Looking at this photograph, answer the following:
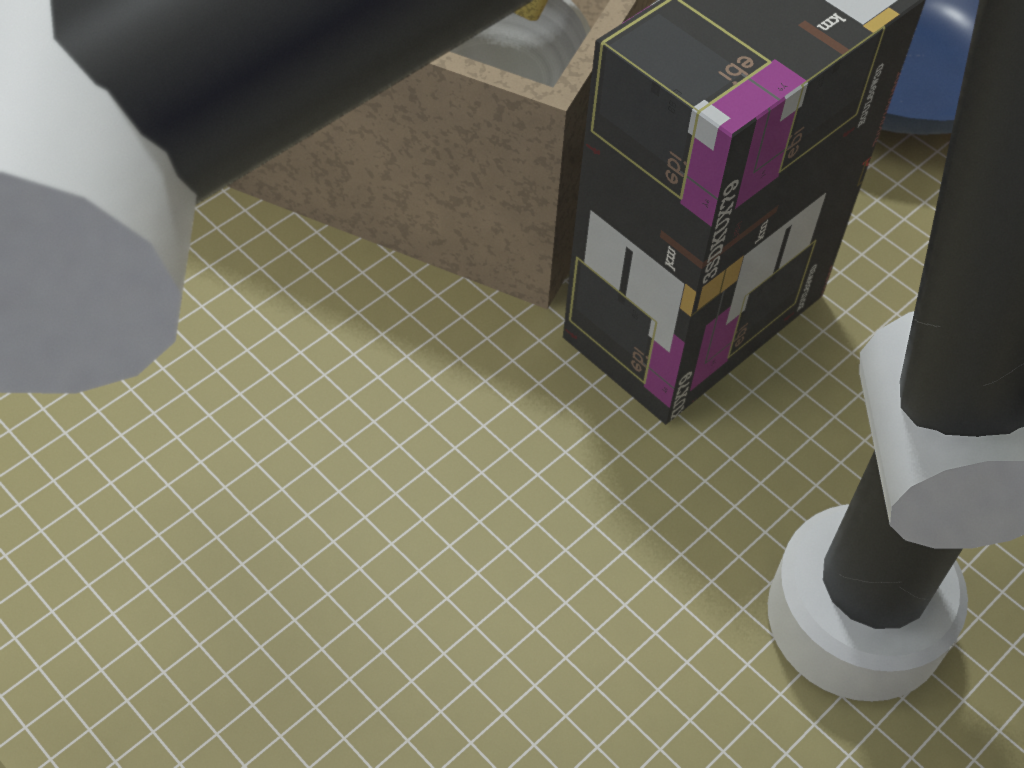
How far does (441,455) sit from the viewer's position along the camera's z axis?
576 millimetres

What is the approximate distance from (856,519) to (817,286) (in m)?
0.17

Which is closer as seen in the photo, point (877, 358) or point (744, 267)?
point (877, 358)

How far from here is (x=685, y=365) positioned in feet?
1.83

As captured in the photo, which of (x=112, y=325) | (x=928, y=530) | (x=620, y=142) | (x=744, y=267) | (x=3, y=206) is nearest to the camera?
(x=3, y=206)

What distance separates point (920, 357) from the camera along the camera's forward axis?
0.39 m

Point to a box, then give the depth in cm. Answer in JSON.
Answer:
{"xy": [721, 179], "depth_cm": 46.7}

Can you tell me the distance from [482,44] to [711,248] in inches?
10.22

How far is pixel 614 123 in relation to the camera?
49.4 cm

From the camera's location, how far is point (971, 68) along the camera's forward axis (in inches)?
12.21

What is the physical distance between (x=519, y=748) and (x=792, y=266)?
22.3 cm

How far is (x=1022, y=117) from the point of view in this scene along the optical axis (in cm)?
30.1

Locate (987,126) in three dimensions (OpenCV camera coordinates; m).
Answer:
(0.105, -0.057, 0.310)

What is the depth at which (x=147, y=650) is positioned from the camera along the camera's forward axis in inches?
20.56

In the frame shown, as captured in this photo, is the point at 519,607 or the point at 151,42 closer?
the point at 151,42

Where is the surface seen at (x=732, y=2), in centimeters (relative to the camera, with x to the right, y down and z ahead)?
(7.7, -13.3, 48.8)

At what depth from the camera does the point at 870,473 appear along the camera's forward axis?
454 mm

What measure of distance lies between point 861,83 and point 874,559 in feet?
0.56
